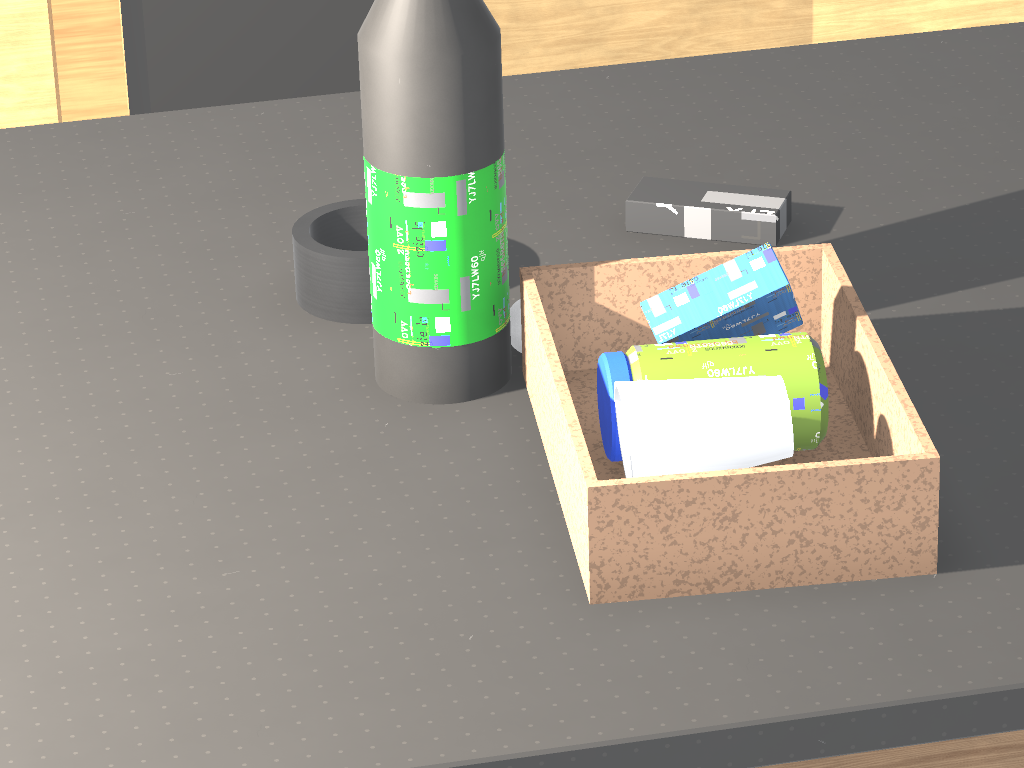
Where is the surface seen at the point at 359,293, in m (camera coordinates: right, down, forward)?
(-0.101, -0.060, 2.312)

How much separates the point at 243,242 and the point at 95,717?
24.67 inches

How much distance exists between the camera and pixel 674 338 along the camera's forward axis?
2.114 m

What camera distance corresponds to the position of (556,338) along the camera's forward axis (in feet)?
7.323

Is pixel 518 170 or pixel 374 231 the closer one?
pixel 374 231

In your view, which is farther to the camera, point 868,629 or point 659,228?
point 659,228

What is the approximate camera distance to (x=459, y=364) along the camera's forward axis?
2.202 meters

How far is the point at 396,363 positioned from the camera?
2211 mm

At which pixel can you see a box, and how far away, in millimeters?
[727, 302], 2113 millimeters

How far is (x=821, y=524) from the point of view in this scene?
6.484 feet

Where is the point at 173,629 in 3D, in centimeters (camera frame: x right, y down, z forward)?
(-19.0, 13.8, 196.9)

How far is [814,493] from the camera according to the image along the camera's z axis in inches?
77.44

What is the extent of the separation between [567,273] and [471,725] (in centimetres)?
43.0

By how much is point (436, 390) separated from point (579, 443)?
9.12 inches

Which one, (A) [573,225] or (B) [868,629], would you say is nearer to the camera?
(B) [868,629]

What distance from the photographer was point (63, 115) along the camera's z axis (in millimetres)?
4104

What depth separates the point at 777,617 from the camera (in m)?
1.961

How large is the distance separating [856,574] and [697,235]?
488 millimetres
